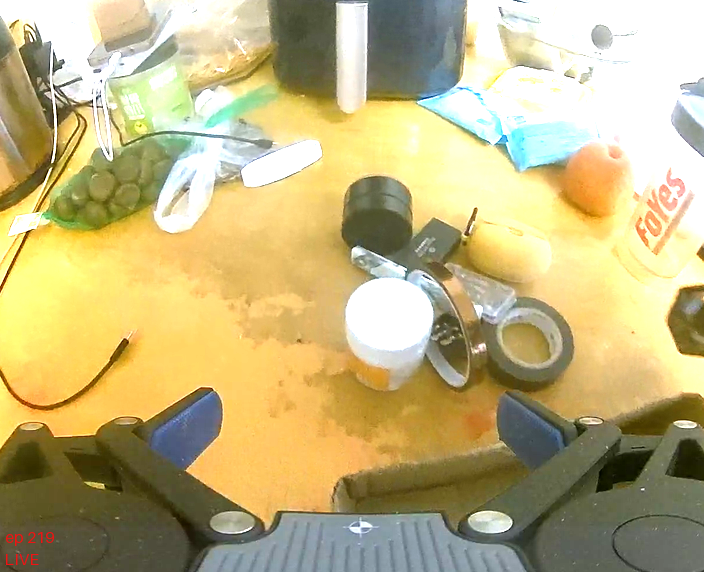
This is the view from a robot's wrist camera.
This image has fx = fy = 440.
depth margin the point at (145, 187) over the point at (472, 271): 2.7 inches.
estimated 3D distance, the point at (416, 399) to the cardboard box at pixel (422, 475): 3.8 inches.
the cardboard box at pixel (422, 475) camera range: 8.0 inches.
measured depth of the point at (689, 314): 7.3 inches.
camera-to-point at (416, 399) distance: 11.7 inches.
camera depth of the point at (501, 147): 18.5 inches.
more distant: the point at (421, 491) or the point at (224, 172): The point at (224, 172).
